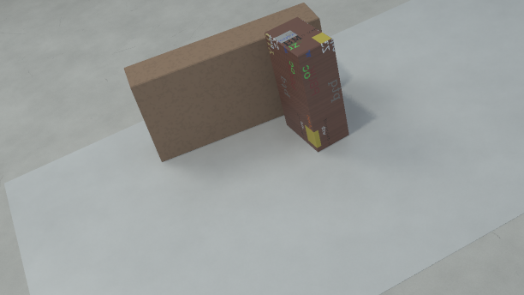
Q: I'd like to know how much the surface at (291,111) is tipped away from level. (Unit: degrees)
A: 90°
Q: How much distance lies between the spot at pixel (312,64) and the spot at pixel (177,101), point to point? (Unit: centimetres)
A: 13 cm
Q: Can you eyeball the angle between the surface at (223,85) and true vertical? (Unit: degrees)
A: 0°
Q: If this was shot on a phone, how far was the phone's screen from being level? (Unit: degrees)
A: 51°
